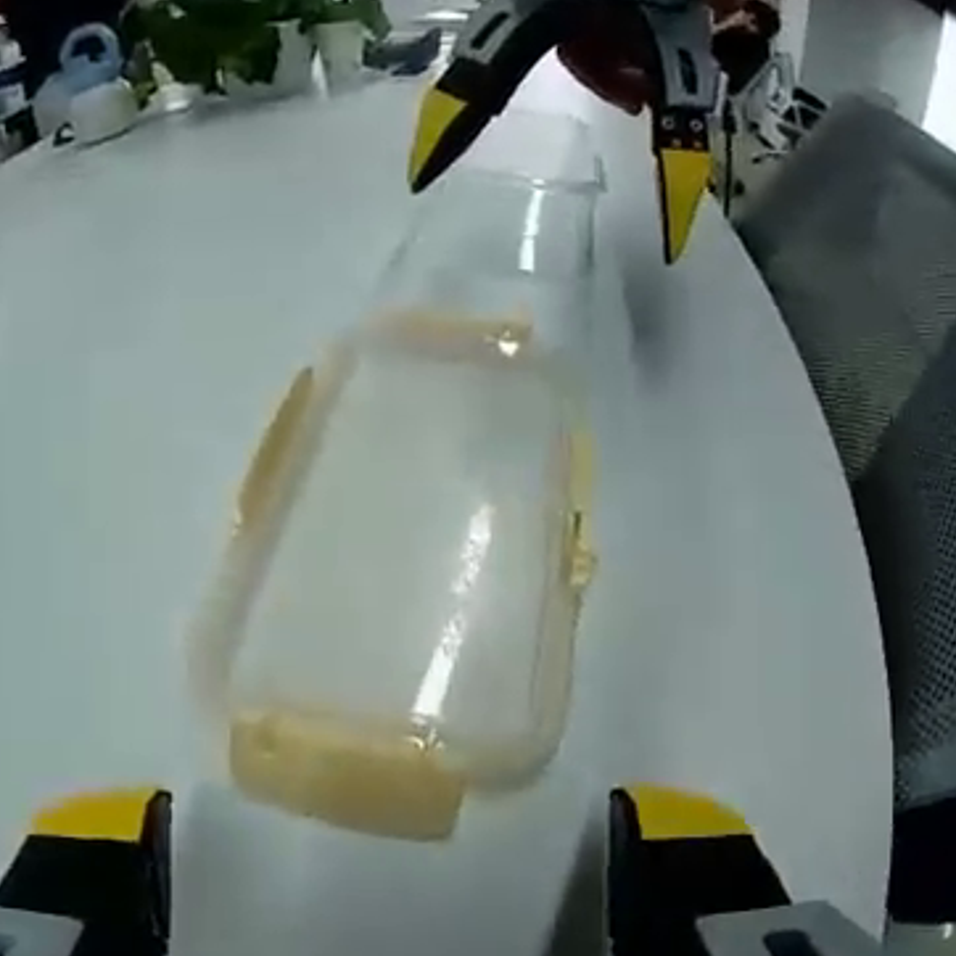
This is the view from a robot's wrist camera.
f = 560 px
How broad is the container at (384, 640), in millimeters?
117 millimeters
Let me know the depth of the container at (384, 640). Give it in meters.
0.165 meters
